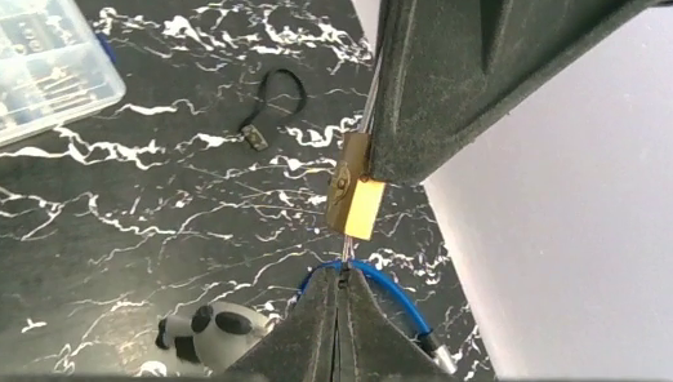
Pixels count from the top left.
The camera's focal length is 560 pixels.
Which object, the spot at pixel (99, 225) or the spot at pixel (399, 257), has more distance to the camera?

The spot at pixel (399, 257)

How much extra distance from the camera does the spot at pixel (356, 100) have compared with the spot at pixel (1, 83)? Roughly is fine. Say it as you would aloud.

Thirty-nine centimetres

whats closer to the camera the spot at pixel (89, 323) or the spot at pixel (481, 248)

The spot at pixel (89, 323)

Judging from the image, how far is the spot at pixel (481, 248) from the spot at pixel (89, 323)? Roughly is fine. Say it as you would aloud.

Fifty-six centimetres

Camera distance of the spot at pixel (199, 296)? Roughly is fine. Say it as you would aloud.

Forty-nine centimetres

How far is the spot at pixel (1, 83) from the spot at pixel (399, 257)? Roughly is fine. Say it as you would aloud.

Forty-nine centimetres

